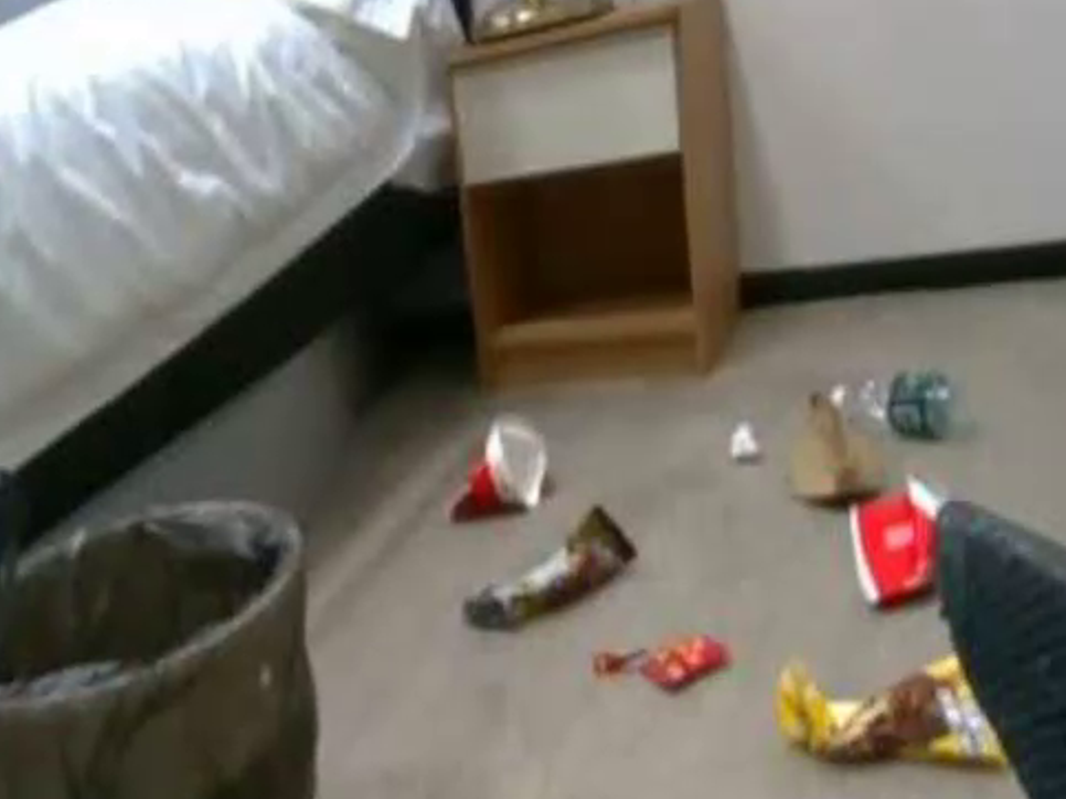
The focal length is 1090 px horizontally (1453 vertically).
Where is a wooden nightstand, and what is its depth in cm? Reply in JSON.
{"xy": [592, 126], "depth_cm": 164.3}
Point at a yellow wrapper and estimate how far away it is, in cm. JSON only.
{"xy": [930, 722], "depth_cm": 85.4}
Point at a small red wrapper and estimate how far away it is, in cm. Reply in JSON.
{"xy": [680, 661], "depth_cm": 103.6}
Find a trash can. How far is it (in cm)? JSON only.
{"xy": [144, 749], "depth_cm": 62.6}
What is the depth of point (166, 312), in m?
1.217
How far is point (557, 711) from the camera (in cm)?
103.5
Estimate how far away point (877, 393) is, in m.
1.455
